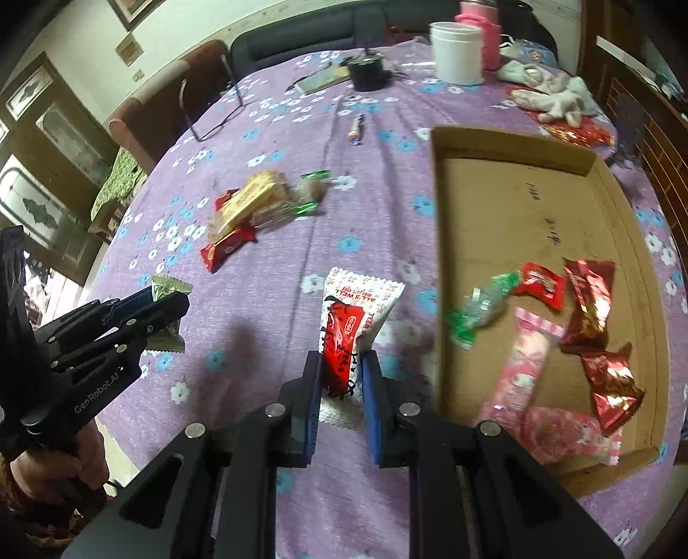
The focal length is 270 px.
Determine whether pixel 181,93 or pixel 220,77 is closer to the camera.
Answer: Pixel 181,93
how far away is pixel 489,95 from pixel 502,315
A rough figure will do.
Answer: 14 in
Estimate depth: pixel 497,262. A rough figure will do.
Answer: 7 in
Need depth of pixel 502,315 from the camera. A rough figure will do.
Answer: 6 in
